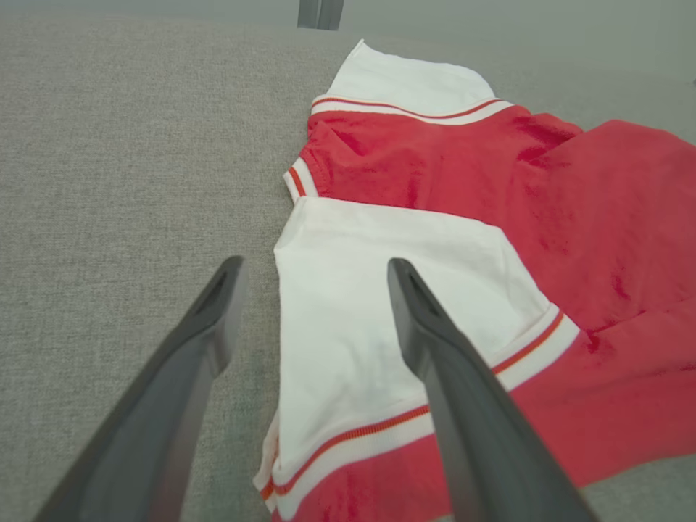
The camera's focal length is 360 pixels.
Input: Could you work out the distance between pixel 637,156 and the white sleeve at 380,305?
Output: ~0.23 m
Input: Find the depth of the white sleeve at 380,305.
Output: The depth is 0.16 m.
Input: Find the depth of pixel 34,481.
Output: It's about 0.11 m away.
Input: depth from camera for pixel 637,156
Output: About 0.26 m.
